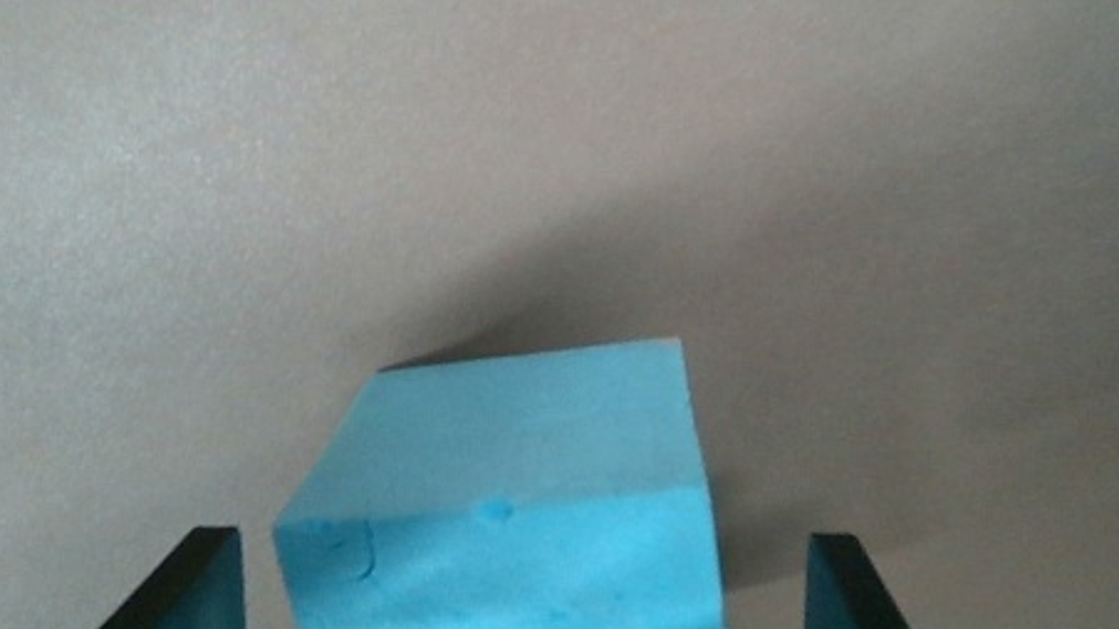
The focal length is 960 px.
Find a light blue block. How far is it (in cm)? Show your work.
Pixel: (498, 548)
Endpoints: (296, 621), (716, 566)
Size in the image = √((716 − 296)² + (621 − 566)²) = 424 px
Physical size ≈ 5.8 cm
Depth = focal length × physical size ÷ size in the image = 960 × 5.8 ÷ 424 = 13.1 cm
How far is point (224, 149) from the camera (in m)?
0.18
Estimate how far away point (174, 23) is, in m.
0.17
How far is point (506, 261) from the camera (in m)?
0.18
